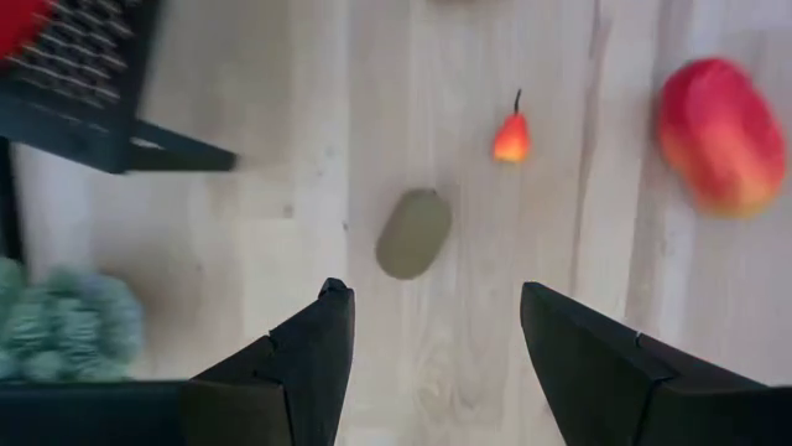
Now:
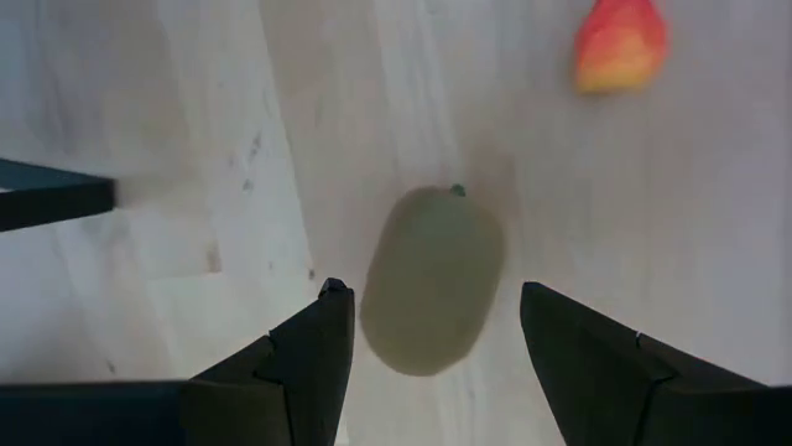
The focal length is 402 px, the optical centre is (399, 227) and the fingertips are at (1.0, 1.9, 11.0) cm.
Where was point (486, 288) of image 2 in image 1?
[440, 239]
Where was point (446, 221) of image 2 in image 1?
[426, 204]
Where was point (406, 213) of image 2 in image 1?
[407, 200]
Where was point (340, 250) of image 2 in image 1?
[364, 215]
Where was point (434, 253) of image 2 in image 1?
[419, 218]
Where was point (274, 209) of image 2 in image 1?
[331, 188]
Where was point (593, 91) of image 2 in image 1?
[499, 159]
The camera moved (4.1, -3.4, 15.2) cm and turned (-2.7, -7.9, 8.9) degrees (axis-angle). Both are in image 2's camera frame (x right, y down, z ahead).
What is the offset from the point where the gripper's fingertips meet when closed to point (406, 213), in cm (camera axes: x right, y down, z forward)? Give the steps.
Match in image 1: (407, 200)
Lens distortion: small
Without the rotation = (407, 200) rotated by (2.7, 7.9, -8.9) degrees = (457, 175)
Parallax in x = 457 - 406 = 51 px
Pixels from centre = 457 - 399 = 58 px
Depth = (focal length × move right - pixels from centre × move ahead) / parallax = (402 × 4.1 - 58 × 15.2) / 51 = (1648.2 - 881.6) / 51 = 766.6 / 51 = 15.0 cm
Right of the camera = (x - centre x) × depth / focal length = (406 - 399) × 15.0 / 402 = 0.3 cm
Down from the camera = (y - centre y) × depth / focal length = (213 - 227) × 15.0 / 402 = -0.5 cm
From the fingertips = (right, down, depth) - fingertips = (0.3, -0.5, 15.0) - (1.0, 1.9, 11.0) = (-0.7, -2.4, 4.0) cm
Between the fingers? no
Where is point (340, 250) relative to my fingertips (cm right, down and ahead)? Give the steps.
Match in image 1: (364, 215)
Lens distortion: small
Without the rotation = (364, 215) rotated by (2.7, 7.9, -8.9) degrees = (416, 197)
Parallax in x = 416 - 340 = 76 px
Pixels from centre = 416 - 399 = 17 px
Depth = (focal length × move right - pixels from centre × move ahead) / parallax = (402 × 4.1 - 17 × 15.2) / 76 = (1648.2 - 258.4) / 76 = 1389.8 / 76 = 18.3 cm
Right of the camera = (x - centre x) × depth / focal length = (340 - 399) × 18.3 / 402 = -2.7 cm
Down from the camera = (y - centre y) × depth / focal length = (250 - 227) × 18.3 / 402 = 1.0 cm
From the fingertips = (right, down, depth) - fingertips = (-2.7, 1.0, 18.3) - (1.0, 1.9, 11.0) = (-3.7, -0.9, 7.3) cm
Between the fingers? no
